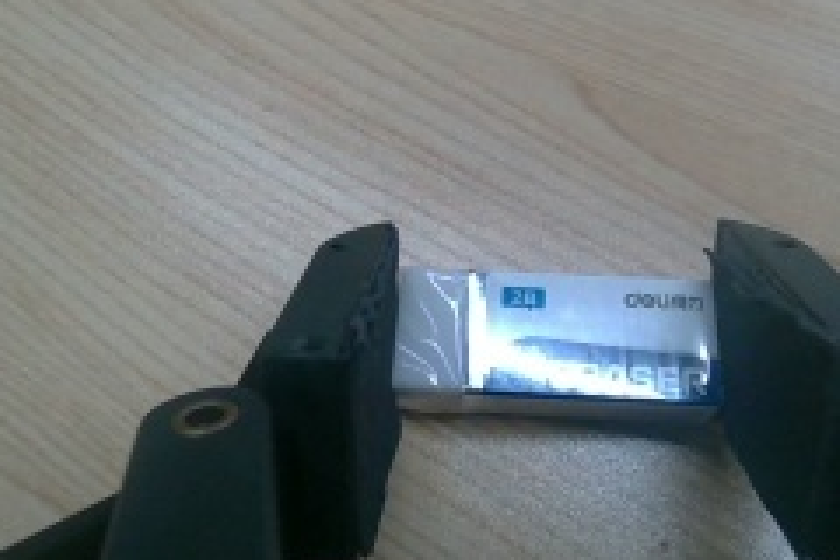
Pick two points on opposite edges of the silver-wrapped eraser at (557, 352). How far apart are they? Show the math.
Physical span ≈ 1.6 cm
Opposite edges: (555, 414), (560, 274)
Span in pixels = √((560 - 555)² + (414 - 274)²) = 140 px
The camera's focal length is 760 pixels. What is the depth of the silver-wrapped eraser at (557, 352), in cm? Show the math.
Depth = focal length · physical span / span in pixels = 760 · 1.6 / 140 = 8.7 cm
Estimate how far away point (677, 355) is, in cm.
8.8
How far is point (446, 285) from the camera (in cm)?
9.3
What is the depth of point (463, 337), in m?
0.090
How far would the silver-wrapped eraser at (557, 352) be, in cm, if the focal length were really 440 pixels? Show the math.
Depth = focal length · physical span / span in pixels = 440 · 1.6 / 140 = 5.0 cm
